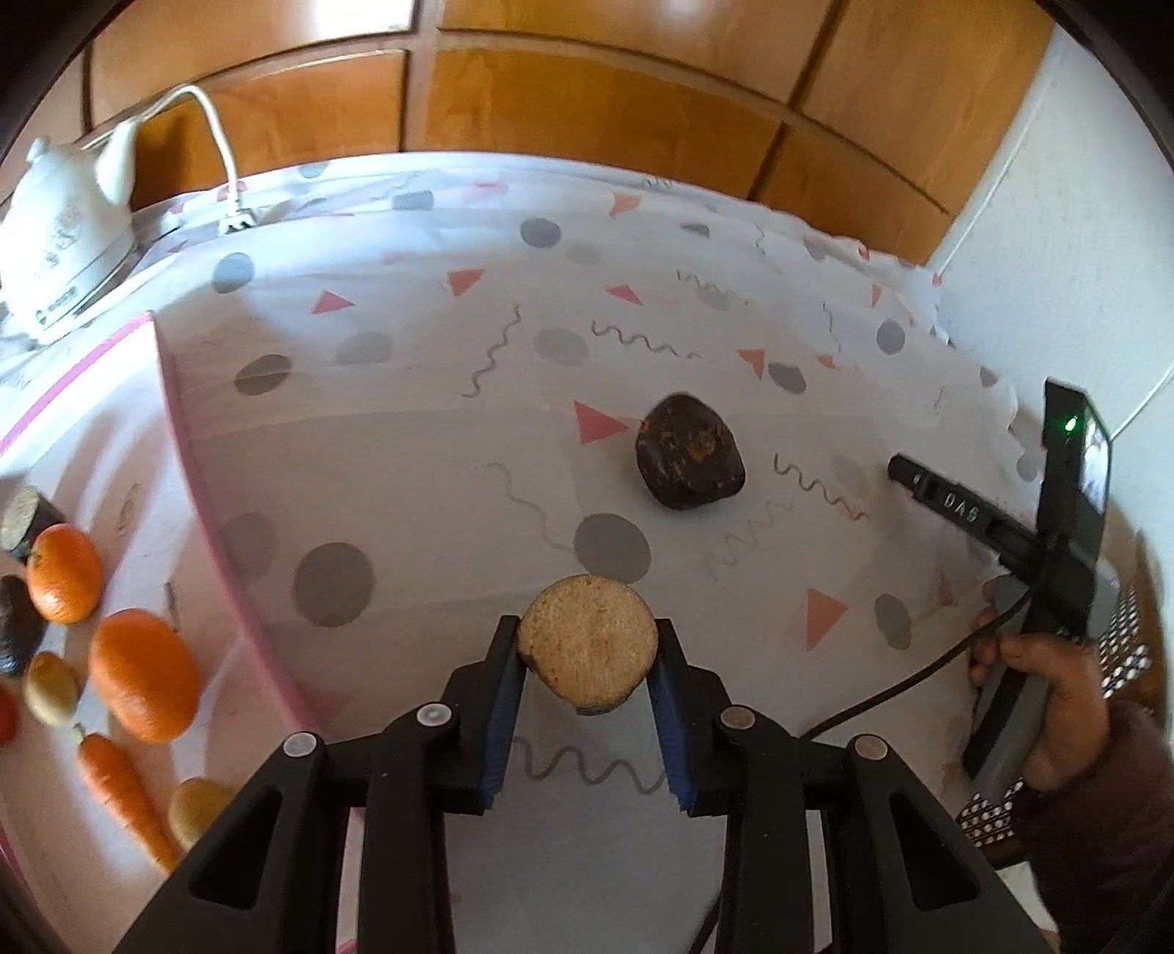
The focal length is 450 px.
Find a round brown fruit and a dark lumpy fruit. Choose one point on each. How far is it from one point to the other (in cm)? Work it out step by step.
Round brown fruit: at (588, 646), depth ≈ 10.2 cm
Dark lumpy fruit: at (689, 459), depth ≈ 17.5 cm
Offset in the image plane ≈ 6.6 cm
Depth offset = 17.5 - 10.2 = 7.3 cm
Straight-line distance = √(offset in the image plane² + depth offset²) = √(6.6² + 7.3²) = 9.8 cm
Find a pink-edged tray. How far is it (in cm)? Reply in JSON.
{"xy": [219, 558], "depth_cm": 10.7}
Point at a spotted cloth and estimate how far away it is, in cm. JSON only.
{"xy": [412, 456], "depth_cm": 17.0}
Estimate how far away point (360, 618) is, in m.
0.13
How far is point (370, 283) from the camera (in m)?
0.22
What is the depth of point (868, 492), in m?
0.23
